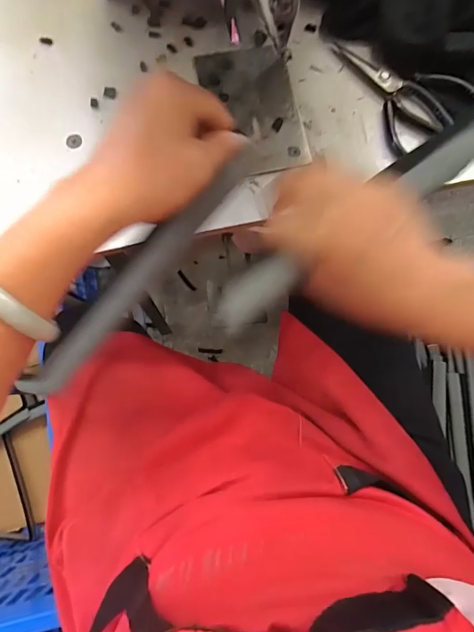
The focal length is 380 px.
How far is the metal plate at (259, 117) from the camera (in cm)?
38.2
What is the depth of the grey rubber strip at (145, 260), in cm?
33.3
